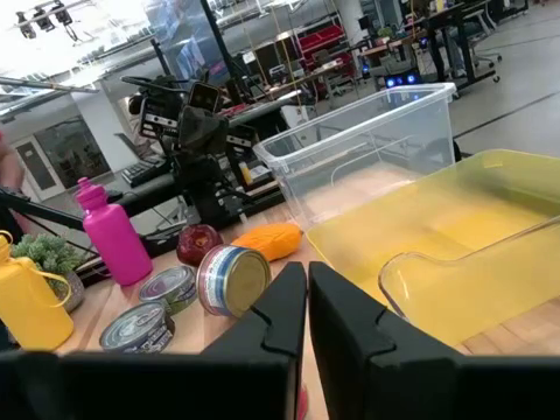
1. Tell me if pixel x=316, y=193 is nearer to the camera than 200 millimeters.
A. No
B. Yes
A.
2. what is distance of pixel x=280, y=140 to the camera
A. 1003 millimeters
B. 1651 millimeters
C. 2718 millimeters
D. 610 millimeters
D.
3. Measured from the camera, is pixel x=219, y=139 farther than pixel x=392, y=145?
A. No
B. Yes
B.
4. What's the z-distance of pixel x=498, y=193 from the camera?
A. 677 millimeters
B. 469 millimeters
B.
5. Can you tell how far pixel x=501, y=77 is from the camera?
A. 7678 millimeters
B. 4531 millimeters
B.
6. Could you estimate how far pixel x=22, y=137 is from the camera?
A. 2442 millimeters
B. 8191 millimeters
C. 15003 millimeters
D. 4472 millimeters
D.
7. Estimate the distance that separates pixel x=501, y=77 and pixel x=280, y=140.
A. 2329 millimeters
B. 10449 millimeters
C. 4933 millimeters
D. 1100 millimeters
C.
